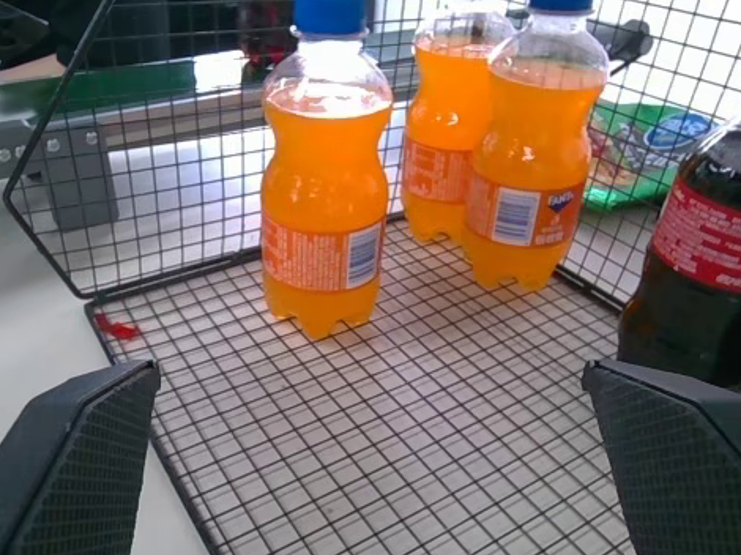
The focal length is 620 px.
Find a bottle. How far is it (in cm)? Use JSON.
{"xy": [551, 70], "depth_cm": 29.9}
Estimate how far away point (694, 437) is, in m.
0.073
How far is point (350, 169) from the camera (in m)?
0.282
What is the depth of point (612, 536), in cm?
24.4
